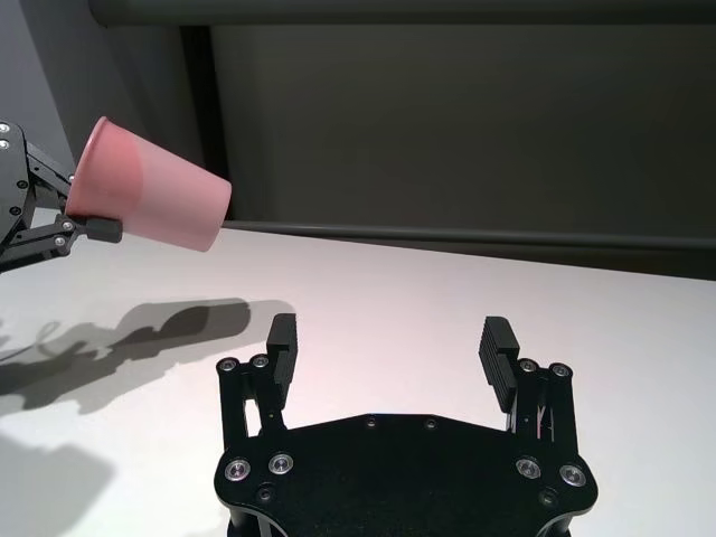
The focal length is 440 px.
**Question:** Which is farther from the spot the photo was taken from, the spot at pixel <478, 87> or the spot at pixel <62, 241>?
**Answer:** The spot at pixel <478, 87>.

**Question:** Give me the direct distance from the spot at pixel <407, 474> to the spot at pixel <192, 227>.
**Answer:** 229 mm.

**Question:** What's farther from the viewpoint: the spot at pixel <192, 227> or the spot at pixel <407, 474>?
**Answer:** The spot at pixel <192, 227>.

